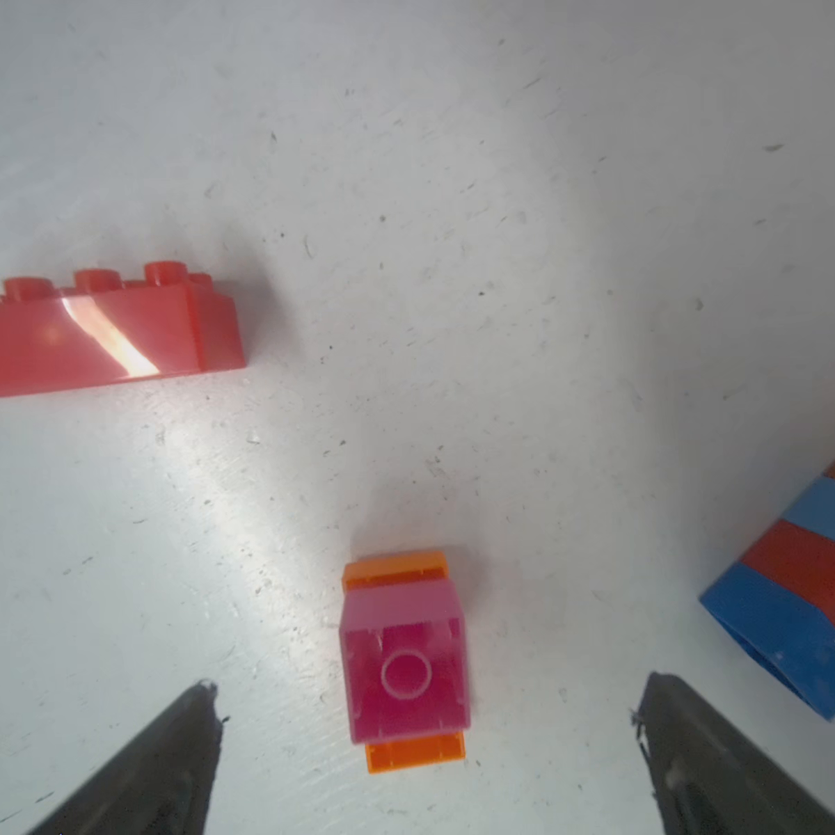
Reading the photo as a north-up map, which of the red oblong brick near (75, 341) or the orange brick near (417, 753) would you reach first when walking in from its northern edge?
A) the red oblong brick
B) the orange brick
A) the red oblong brick
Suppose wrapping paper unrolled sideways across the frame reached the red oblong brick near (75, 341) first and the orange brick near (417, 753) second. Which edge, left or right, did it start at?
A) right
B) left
B) left
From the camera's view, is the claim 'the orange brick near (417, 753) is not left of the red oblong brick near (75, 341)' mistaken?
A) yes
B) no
B) no
